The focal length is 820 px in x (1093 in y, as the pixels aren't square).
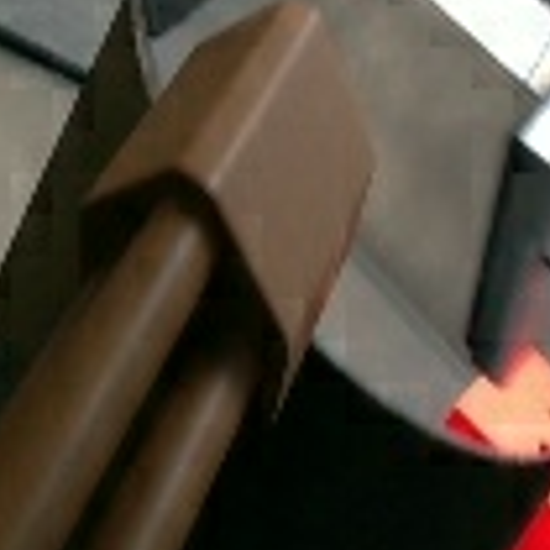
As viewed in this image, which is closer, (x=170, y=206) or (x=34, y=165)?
(x=170, y=206)

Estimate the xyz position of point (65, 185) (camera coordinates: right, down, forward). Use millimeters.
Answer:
(-48, -15, 188)

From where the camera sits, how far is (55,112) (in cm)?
36.1

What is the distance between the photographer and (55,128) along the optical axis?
348 mm

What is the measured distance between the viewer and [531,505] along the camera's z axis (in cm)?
13.6

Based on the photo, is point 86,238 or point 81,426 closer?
point 81,426

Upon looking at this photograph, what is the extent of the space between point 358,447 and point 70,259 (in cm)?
7.5

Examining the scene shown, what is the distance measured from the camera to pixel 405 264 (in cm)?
59.2

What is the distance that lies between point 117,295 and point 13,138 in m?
0.211

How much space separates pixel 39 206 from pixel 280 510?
8.1 centimetres

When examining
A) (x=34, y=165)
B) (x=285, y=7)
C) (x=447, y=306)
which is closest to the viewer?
(x=285, y=7)

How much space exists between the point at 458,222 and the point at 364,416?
17.87 inches

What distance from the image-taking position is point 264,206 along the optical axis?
12.8 cm

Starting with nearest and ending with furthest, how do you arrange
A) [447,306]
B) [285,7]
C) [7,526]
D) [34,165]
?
[7,526]
[285,7]
[34,165]
[447,306]

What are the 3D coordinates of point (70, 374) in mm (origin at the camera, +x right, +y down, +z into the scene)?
(-27, 10, 107)

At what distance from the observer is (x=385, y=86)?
0.625 m

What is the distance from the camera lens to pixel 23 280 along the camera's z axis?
0.192 metres

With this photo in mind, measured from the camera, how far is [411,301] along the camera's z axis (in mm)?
585

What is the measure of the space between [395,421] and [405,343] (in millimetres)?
358

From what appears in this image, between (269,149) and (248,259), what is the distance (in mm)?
15

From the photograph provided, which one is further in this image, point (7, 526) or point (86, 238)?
point (86, 238)

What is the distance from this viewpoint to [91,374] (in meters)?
0.107

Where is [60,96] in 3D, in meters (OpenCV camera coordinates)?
(-0.100, -0.062, 0.385)
